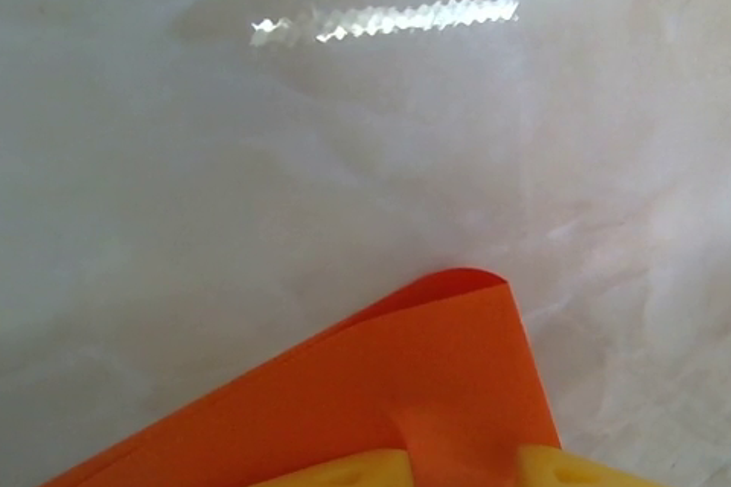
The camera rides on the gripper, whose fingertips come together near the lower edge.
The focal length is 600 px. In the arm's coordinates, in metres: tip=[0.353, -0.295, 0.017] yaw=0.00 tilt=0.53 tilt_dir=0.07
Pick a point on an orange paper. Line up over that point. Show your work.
Orange paper: pixel (425, 373)
Where the gripper would land: (452, 466)
Offset right in the image ≈ -0.004 m
Offset up in the image ≈ 0.019 m
Image right, in the arm's axes = (cos(yaw), sin(yaw)) = (cos(0.00), sin(0.00)) = (1.000, 0.000)
Image up, in the arm's axes = (-sin(yaw), cos(yaw)) = (0.000, 1.000)
Move = offset right × image right + offset up × image up = -0.004 × (1.000, 0.000) + 0.019 × (0.000, 1.000) = (-0.004, 0.019) m
New position = tip + move = (0.353, -0.295) + (-0.004, 0.019) = (0.349, -0.276) m
Distance to move = √((-0.004)² + 0.019²) = 0.019 m
Lined up before the move (within 0.02 m)? 0.019 < 0.02, so yes
